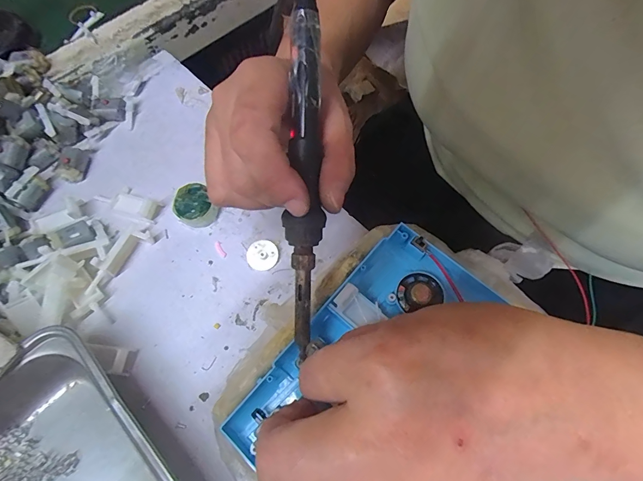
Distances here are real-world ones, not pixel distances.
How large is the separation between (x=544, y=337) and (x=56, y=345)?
256mm

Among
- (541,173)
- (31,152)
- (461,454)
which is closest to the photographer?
(461,454)

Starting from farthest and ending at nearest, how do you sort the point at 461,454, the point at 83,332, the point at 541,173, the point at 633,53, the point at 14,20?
the point at 14,20 > the point at 83,332 > the point at 541,173 > the point at 633,53 > the point at 461,454

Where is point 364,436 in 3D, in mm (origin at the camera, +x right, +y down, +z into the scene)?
(14, 63, 113)

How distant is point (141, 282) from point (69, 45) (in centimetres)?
26.2

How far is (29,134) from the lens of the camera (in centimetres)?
29.8

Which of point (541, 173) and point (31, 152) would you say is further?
point (31, 152)

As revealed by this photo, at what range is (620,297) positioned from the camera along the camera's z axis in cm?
30.2

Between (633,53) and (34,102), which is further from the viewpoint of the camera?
(34,102)

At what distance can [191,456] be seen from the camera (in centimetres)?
22.1

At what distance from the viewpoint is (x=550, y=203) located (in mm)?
210

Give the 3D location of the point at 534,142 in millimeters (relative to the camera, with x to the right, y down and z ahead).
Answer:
(117, -54, 194)

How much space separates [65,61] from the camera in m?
0.337

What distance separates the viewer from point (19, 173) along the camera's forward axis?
279 mm

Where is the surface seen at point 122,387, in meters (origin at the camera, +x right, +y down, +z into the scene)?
(-0.134, 0.099, 0.237)

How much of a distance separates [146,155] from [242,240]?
12.3 cm

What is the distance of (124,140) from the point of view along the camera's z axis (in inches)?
12.56

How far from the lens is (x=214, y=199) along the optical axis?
0.189m

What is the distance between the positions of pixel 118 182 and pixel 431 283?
0.266m

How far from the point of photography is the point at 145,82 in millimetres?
345

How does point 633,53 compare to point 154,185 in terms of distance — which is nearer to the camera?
point 633,53

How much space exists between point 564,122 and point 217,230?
23.7cm

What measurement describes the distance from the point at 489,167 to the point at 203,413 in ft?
0.811
